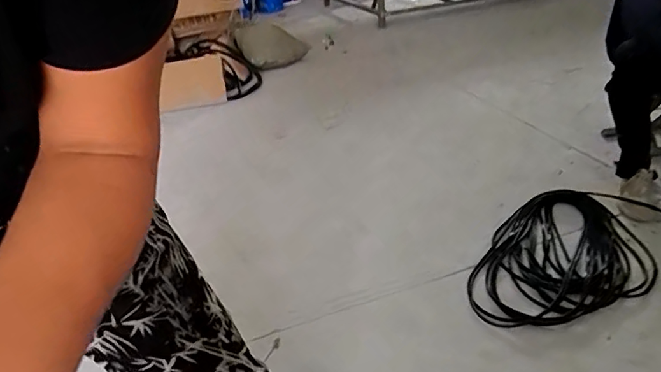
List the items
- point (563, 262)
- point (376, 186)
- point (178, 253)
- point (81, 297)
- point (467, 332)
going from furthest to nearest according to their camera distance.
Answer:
point (376, 186)
point (563, 262)
point (467, 332)
point (178, 253)
point (81, 297)

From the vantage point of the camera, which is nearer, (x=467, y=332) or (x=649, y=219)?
(x=467, y=332)

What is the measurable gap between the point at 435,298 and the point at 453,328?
15.9 cm

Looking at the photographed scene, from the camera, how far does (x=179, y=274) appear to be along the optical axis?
0.553 metres

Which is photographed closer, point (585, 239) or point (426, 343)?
point (426, 343)

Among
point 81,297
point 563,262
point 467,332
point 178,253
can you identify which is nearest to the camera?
point 81,297

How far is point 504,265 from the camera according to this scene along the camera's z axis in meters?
1.432

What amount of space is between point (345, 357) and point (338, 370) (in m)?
0.038

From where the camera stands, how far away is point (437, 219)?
1.819 meters

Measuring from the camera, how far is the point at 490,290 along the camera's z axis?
136.5 cm

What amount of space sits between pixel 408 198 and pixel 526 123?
2.009ft

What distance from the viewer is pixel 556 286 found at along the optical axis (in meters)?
1.294

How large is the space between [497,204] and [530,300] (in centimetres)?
45.5

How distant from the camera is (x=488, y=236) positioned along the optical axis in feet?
5.300

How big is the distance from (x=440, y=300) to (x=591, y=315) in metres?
0.378

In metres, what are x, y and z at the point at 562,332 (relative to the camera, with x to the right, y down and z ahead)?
(0.576, 0.362, 1.243)

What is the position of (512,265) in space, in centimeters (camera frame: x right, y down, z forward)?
(51.4, 22.4, 142.0)

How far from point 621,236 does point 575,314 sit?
15.49 inches

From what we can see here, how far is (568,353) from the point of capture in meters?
1.200

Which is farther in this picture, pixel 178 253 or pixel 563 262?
pixel 563 262

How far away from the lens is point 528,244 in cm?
147.8

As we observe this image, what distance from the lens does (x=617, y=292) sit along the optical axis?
4.111 feet

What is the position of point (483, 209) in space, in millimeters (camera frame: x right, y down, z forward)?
(524, 82, 1729)
